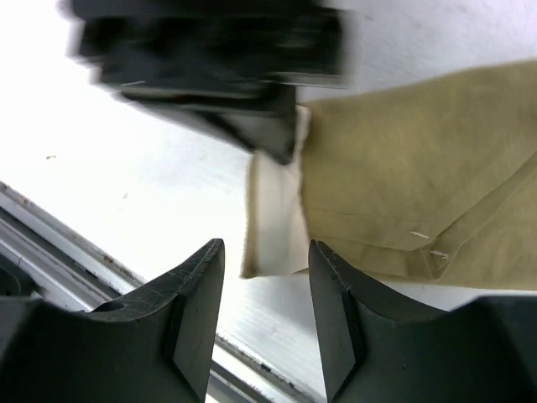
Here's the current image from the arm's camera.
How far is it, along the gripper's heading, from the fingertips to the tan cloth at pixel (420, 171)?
32 mm
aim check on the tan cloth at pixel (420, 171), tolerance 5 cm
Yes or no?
no
